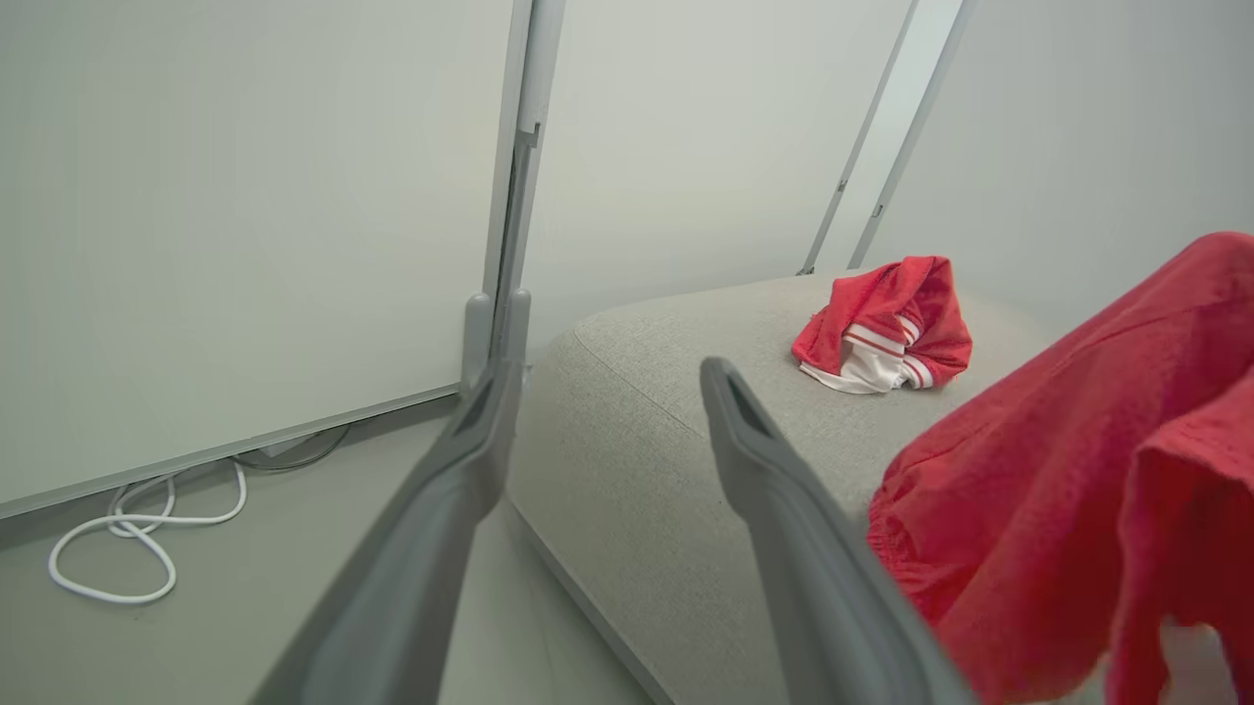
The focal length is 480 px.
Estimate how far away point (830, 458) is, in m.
0.356
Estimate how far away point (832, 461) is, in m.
0.353
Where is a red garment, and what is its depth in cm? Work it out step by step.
Location: (886, 339)
Edges: (795, 357), (960, 311)
Apparent size = √((960 − 795)² + (357 − 311)²) = 171 px
Real size ≈ 15.4 cm
Depth = focal length × real size / apparent size = 480 × 15.4 / 171 = 43.2 cm
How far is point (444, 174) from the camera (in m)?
0.618
